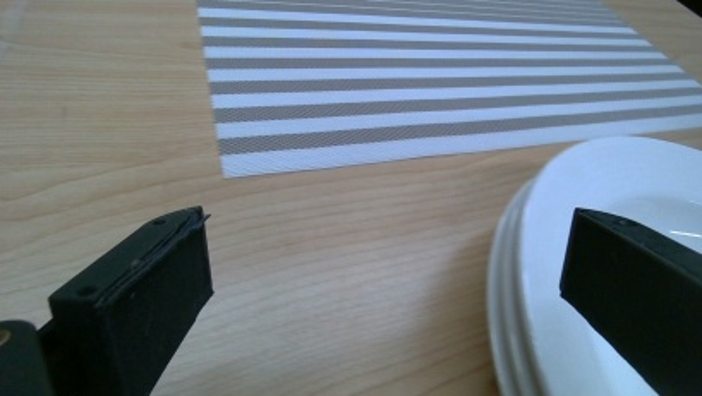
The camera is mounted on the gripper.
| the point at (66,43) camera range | 206 mm |
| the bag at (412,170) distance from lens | bag not found |
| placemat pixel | (435,72) |
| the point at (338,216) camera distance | 178 mm |
